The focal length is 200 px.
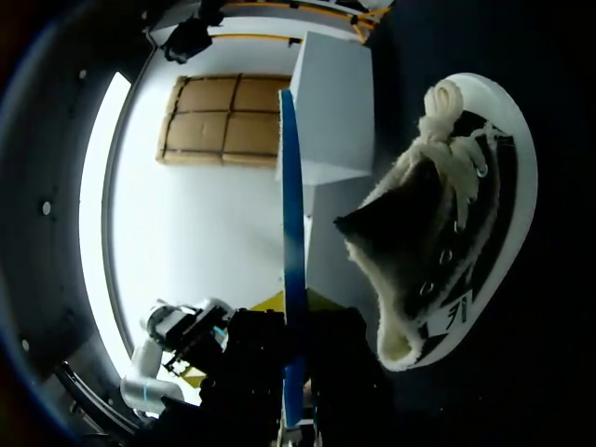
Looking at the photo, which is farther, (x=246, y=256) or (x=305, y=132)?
(x=246, y=256)

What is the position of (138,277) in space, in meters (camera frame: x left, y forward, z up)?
(1.522, 1.363, -0.537)

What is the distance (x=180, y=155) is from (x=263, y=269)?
44.55 inches

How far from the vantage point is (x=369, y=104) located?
29.4 centimetres

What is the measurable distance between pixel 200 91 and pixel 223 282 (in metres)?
1.63

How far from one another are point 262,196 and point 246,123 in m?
0.57

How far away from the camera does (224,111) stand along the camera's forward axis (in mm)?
1281

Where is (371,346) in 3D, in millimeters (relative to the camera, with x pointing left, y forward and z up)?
(-110, 239, -191)

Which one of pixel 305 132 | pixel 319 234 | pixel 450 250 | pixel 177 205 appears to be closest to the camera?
pixel 450 250

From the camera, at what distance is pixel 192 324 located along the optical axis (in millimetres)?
238

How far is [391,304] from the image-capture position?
0.08 meters

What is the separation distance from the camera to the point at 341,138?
29.2cm

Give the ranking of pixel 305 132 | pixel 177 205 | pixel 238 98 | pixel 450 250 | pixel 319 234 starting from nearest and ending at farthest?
1. pixel 450 250
2. pixel 305 132
3. pixel 319 234
4. pixel 238 98
5. pixel 177 205

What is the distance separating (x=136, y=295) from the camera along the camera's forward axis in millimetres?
1360

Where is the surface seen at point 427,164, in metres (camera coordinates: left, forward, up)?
(-0.072, 0.089, 0.031)

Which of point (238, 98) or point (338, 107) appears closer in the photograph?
point (338, 107)

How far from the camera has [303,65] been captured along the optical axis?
0.26 metres

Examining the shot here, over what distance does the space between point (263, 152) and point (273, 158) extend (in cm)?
8.9

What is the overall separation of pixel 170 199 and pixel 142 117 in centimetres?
94.9

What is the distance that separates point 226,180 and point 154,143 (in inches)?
32.68

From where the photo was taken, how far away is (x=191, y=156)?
1284 millimetres

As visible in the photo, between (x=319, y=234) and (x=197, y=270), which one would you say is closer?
(x=319, y=234)

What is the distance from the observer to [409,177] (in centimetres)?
10.2
